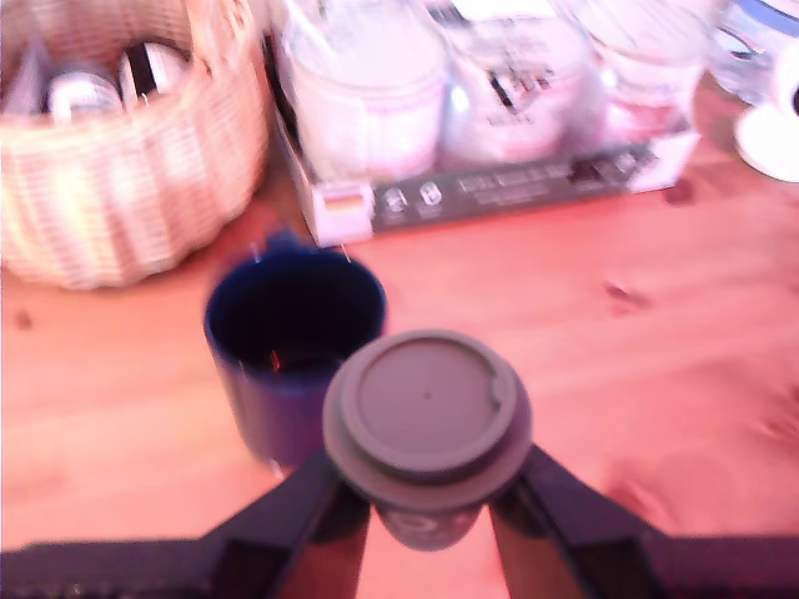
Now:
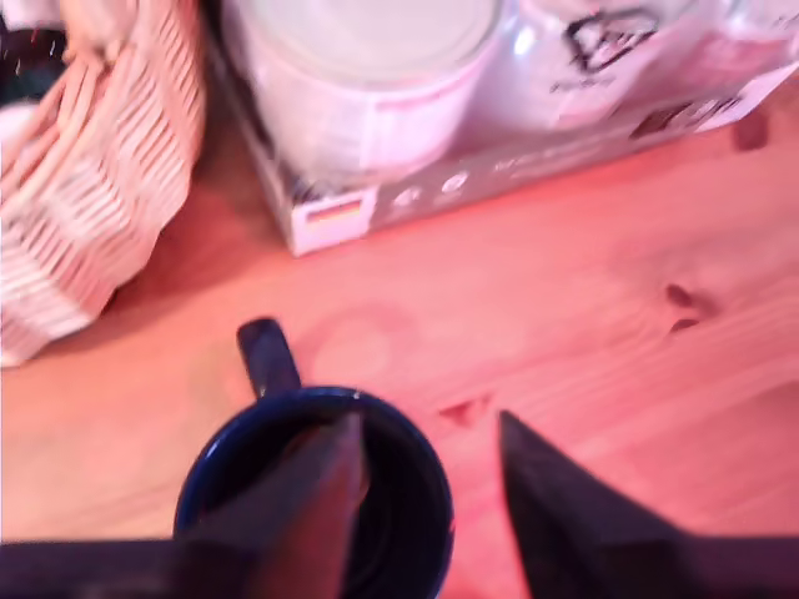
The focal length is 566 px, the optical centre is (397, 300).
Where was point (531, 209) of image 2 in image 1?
[498, 231]
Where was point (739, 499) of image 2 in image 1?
[671, 438]
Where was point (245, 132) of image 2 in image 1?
[291, 159]
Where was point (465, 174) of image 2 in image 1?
[438, 187]
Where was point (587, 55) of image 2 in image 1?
[510, 99]
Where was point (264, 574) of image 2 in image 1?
on the gripper
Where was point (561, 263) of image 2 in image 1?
[519, 266]
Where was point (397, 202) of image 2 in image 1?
[391, 207]
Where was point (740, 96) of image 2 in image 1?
[658, 160]
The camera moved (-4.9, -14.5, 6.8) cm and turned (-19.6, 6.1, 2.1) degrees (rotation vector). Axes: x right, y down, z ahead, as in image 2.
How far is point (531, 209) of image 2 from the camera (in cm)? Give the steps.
Match in image 1: (498, 231)
Lens distortion: small
With the camera's turn undone = (498, 231) rotated by (19.6, -6.1, -2.1) degrees = (437, 17)
Parallax in y = 17 - 209 = -192 px
Pixels from centre = 17 - 300 = -283 px
Depth = (focal length * move down - pixels from centre * move ahead) / parallax = (566 * (-14.5) - (-283) * 6.8) / (-192) = (-8207 - (-1924.4)) / (-192) = -6282.6 / (-192) = 32.7 cm
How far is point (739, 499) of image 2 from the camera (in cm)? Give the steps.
Match in image 1: (671, 438)
Lens distortion: small
With the camera's turn undone = (671, 438) rotated by (19.6, -6.1, -2.1) degrees = (596, 231)
Parallax in y = 231 - 499 = -268 px
Pixels from centre = 231 - 300 = -69 px
Depth = (focal length * move down - pixels from centre * move ahead) / parallax = (566 * (-14.5) - (-69) * 6.8) / (-268) = (-8207 - (-469.2)) / (-268) = -7737.8 / (-268) = 28.9 cm
